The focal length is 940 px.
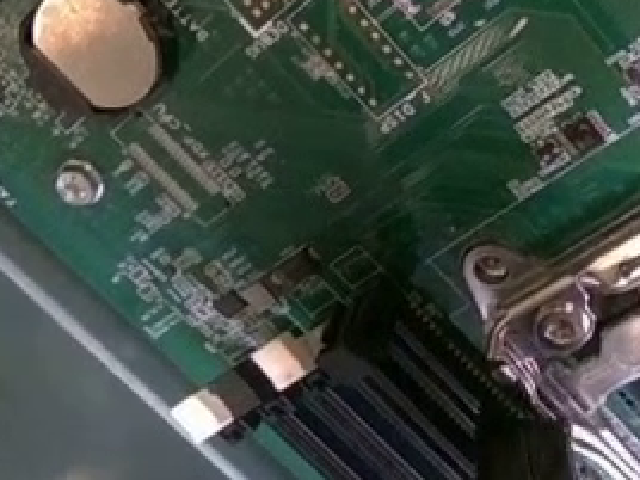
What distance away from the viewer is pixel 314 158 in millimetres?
151

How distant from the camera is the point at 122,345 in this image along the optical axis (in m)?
0.179

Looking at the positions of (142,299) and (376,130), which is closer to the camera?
(376,130)

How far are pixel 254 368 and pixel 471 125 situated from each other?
5.2 centimetres

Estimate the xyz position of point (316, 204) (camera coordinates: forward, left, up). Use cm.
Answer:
(15.5, 0.0, 0.6)

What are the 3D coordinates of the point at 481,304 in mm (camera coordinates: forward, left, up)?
(155, -27, -11)

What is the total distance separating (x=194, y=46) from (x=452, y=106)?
0.134ft

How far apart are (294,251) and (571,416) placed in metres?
0.055

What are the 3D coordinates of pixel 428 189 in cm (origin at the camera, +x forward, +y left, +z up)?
(14.8, -1.7, 0.8)

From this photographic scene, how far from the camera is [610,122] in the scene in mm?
133

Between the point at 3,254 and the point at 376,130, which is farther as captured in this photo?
the point at 3,254

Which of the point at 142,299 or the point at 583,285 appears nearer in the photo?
the point at 583,285

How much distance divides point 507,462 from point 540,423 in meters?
0.012

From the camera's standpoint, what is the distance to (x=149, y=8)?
14.1 centimetres

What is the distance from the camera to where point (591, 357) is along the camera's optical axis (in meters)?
0.148

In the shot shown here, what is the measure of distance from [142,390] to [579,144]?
92 mm

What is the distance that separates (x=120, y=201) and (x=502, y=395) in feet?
0.241

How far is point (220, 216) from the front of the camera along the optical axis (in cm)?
16.2

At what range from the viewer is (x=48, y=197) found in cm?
17.0

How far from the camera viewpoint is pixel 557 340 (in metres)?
0.148

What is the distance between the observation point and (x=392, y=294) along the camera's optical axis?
6.26 inches
